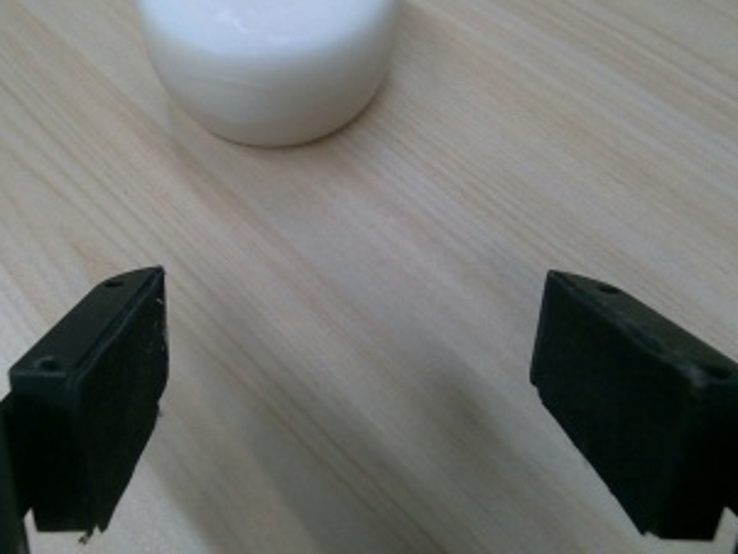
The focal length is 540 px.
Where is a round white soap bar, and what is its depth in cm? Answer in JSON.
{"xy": [268, 35], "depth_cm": 11.7}
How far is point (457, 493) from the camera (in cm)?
11.5
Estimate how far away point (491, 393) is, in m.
0.122
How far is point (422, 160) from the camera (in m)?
0.144
